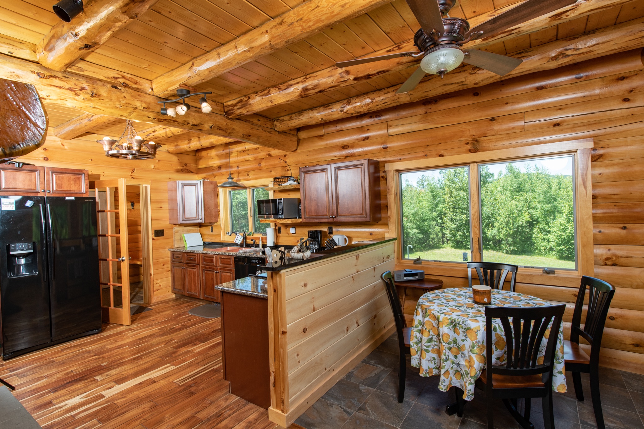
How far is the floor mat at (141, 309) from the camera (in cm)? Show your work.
Edges: (130, 314), (152, 308)
Actual size ≈ 35.6 cm
Apparent size = √((152 − 130)² + (314 − 308)²) = 23 px
Focal length ≈ 320 px
Depth = focal length × actual size ÷ apparent size = 320 × 35.6 ÷ 23 = 495.3 cm
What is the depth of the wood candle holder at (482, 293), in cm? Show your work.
Edges: (481, 285), (481, 304)
Actual size ≈ 14.3 cm
Apparent size = 304 − 285 = 19 px
Depth = focal length × actual size ÷ apparent size = 320 × 14.3 ÷ 19 = 240.8 cm
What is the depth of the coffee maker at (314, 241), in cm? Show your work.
Edges: (314, 230), (314, 252)
Actual size ≈ 31.8 cm
Apparent size = 252 − 230 = 22 px
Depth = focal length × actual size ÷ apparent size = 320 × 31.8 ÷ 22 = 462.5 cm
